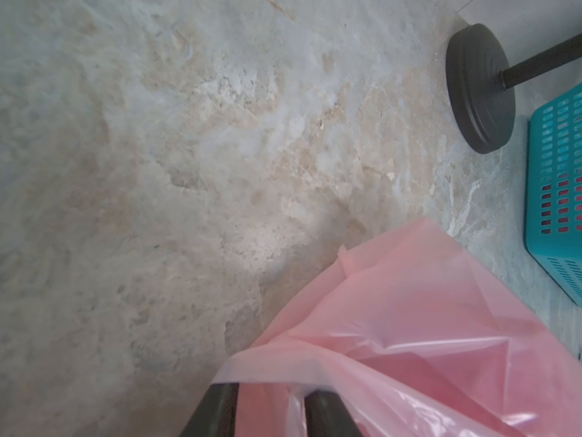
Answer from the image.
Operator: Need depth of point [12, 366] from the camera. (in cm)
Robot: 6.5cm
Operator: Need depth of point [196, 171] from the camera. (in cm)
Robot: 10.3cm
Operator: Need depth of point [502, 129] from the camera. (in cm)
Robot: 26.9cm
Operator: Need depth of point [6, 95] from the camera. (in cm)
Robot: 7.1cm
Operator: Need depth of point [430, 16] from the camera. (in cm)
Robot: 23.3cm
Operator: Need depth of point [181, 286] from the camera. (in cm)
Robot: 9.4cm
